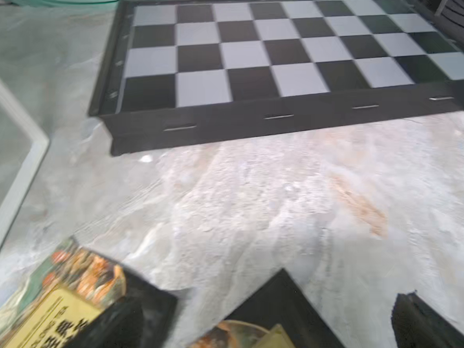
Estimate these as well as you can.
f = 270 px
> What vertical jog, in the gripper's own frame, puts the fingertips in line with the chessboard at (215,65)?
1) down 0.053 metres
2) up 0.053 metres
2) up 0.053 metres
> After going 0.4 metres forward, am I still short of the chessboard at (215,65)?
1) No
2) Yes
1) No
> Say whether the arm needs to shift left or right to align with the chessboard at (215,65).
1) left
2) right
1) left
